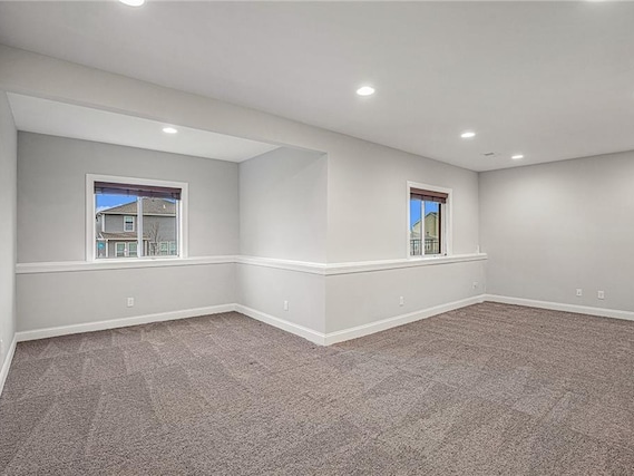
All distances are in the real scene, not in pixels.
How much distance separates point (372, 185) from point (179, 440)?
3.70 metres

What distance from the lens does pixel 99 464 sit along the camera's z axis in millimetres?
2035

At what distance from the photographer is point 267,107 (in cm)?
361

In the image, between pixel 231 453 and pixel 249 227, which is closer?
pixel 231 453

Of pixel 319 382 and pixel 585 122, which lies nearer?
pixel 319 382

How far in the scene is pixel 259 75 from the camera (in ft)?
9.44

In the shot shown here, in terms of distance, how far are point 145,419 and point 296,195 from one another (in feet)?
10.1

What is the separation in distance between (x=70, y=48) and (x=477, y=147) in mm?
4849

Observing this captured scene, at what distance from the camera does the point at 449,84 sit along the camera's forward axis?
9.97 feet

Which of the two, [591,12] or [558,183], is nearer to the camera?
[591,12]

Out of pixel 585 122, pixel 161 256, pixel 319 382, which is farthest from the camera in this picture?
pixel 161 256

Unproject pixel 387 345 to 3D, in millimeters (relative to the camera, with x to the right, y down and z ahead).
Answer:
(814, 1242, 4186)

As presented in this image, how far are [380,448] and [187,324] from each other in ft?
12.0

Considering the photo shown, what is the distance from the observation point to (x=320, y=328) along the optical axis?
167 inches

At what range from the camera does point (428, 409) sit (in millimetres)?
2665

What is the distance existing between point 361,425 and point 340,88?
2661mm

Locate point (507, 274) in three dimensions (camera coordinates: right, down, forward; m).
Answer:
(3.55, 0.68, 6.71)

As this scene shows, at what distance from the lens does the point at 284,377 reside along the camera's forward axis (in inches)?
129

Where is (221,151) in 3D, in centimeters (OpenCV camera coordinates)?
(-142, -129, 534)

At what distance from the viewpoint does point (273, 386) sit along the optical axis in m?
3.07

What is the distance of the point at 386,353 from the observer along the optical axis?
388cm

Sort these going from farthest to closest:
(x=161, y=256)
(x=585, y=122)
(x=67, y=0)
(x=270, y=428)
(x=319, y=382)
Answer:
(x=161, y=256)
(x=585, y=122)
(x=319, y=382)
(x=270, y=428)
(x=67, y=0)

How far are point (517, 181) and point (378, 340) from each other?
14.0 ft
